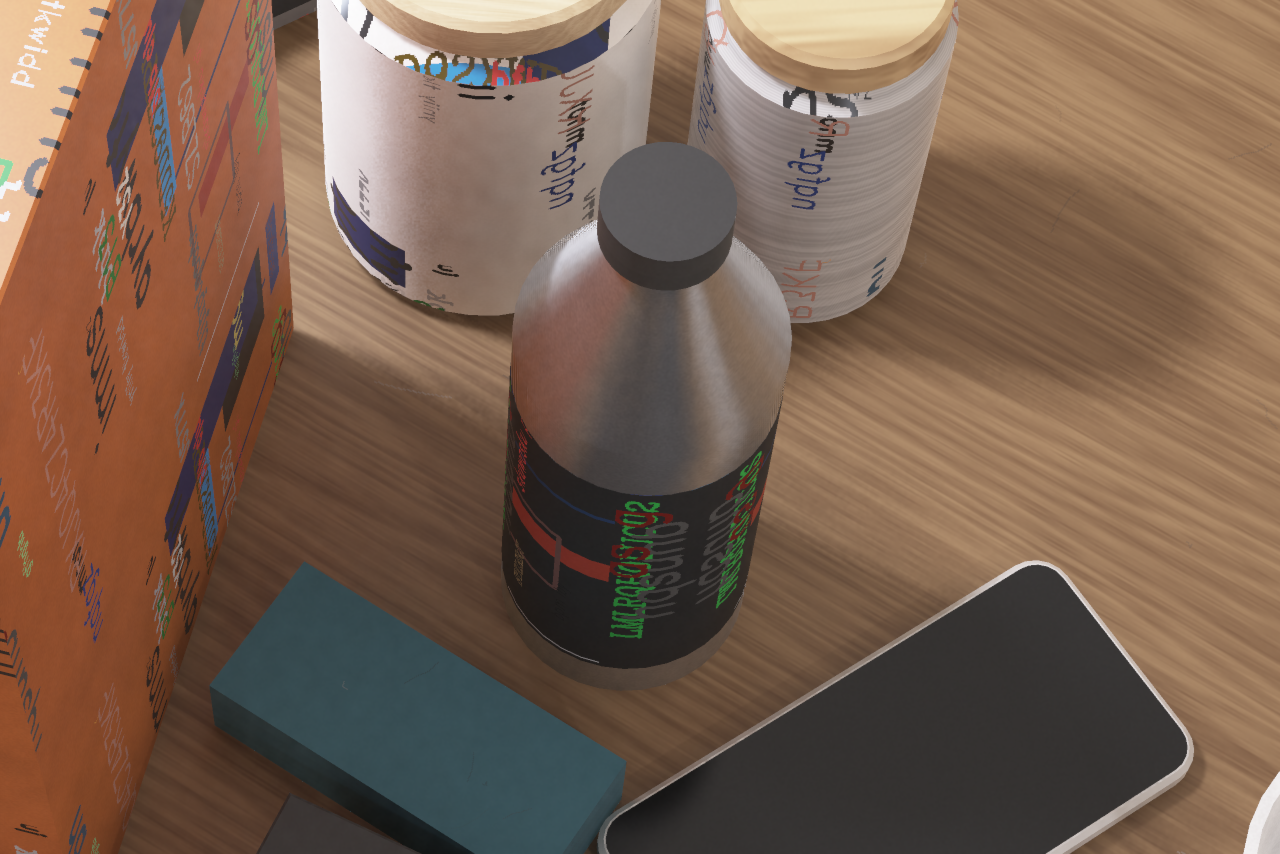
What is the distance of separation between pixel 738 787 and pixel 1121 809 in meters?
0.10

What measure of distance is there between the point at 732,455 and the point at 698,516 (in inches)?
1.05

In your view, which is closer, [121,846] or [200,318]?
[200,318]

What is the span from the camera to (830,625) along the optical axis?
0.95 metres

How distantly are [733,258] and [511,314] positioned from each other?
193mm

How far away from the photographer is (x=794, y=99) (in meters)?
0.89

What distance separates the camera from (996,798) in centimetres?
91.9

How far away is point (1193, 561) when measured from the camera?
962 mm

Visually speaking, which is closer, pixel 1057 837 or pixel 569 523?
pixel 569 523

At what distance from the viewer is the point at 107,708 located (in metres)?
0.85

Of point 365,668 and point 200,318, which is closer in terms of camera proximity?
point 200,318

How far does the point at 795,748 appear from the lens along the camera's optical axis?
922 mm

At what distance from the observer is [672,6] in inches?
40.65

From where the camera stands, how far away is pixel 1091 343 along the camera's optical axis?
0.99 metres

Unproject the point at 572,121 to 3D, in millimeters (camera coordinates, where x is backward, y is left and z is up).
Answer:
(-897, 17, 77)

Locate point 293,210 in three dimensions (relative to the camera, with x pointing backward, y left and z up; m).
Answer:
(-0.995, 0.097, 0.060)

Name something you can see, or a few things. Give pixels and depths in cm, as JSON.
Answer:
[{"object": "bottle", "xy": [641, 427], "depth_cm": 80.7}]

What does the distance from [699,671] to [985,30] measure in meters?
0.22
